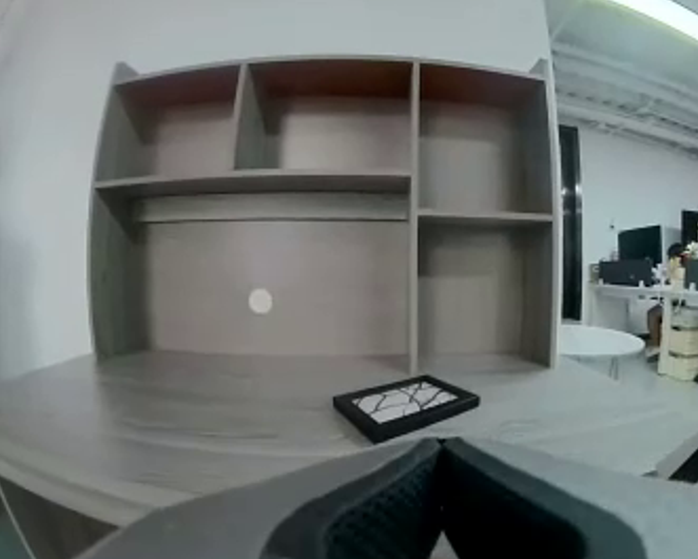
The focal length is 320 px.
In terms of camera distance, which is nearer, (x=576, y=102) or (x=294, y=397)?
(x=294, y=397)

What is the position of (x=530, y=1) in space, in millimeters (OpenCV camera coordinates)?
(430, -759, 596)

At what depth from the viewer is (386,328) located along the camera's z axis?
2.151 ft

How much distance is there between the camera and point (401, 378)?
1.670ft

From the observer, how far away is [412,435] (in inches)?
12.51

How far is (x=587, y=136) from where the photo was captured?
10.179 ft

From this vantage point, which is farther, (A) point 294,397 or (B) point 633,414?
(A) point 294,397

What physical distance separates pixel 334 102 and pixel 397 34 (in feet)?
0.751

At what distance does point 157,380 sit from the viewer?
51.0 centimetres

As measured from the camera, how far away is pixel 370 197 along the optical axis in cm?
63.9

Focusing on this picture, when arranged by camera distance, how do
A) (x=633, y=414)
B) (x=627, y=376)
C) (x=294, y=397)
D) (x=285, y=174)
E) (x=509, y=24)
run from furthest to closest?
1. (x=627, y=376)
2. (x=509, y=24)
3. (x=285, y=174)
4. (x=294, y=397)
5. (x=633, y=414)

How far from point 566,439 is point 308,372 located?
0.418 m

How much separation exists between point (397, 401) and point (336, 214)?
39.9cm

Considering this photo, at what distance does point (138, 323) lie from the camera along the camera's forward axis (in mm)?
698

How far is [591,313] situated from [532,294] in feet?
11.823

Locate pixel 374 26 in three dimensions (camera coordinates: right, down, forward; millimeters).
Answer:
(29, -592, 642)

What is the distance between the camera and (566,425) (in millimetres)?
286
